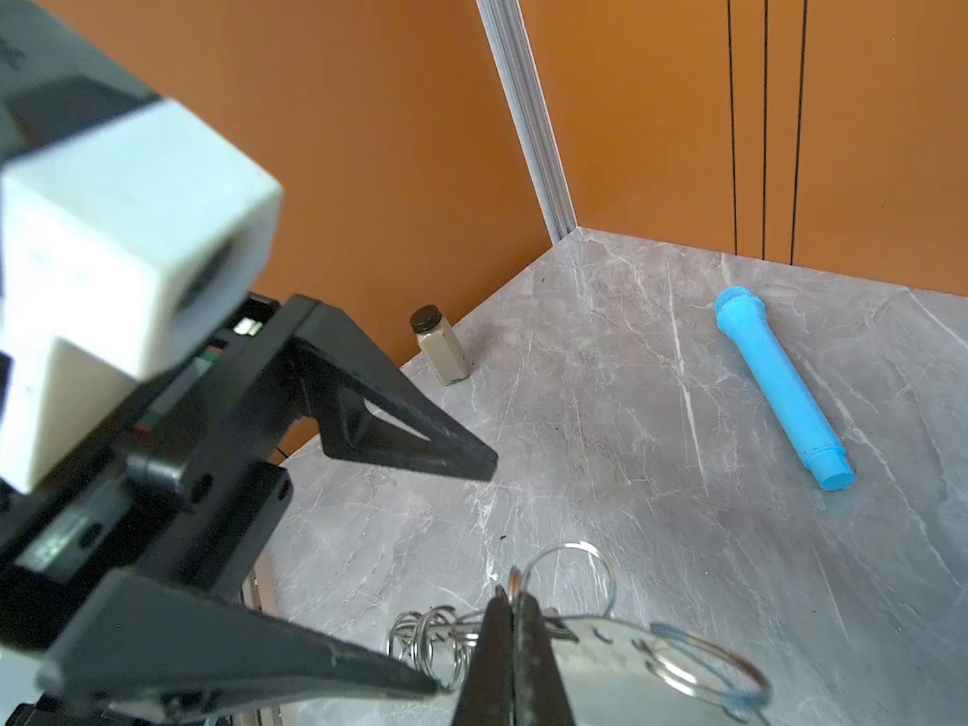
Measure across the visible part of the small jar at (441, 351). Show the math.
True size ≈ 11.2 cm
Edge pixels: (422, 307), (455, 381)
Apparent size = √((455 − 422)² + (381 − 307)²) = 81 px
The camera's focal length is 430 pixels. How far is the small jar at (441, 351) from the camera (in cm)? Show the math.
Depth = focal length × true size / apparent size = 430 × 11.2 / 81 = 59.5 cm
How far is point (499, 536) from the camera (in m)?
0.431
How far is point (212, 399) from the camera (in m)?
0.123
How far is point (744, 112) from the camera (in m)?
0.485
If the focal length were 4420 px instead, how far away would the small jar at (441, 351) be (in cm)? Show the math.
Depth = focal length × true size / apparent size = 4420 × 11.2 / 81 = 611.2 cm
